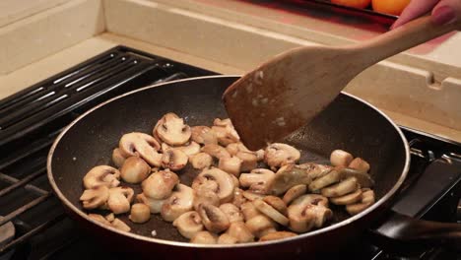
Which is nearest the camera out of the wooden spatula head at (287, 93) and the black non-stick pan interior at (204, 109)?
Looking at the wooden spatula head at (287, 93) and the black non-stick pan interior at (204, 109), what sits nearer the lens is the wooden spatula head.

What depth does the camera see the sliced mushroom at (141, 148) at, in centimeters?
The z-distance from the camera to the sliced mushroom at (141, 148) is 87.9 cm.

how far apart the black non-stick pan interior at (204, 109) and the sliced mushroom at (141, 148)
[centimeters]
The distance separating the black non-stick pan interior at (204, 109) and the sliced mushroom at (141, 148) is roughly 8.9 cm.

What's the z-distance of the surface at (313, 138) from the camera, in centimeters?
The estimated depth of the surface at (313, 138) from the camera is 91.3 cm.

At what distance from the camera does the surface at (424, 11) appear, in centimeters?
Seen from the camera, the surface at (424, 11) lies at a depth of 80.3 cm.

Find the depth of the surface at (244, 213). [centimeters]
From the viewpoint of this photo, the surface at (244, 213) is 79.8 cm away.

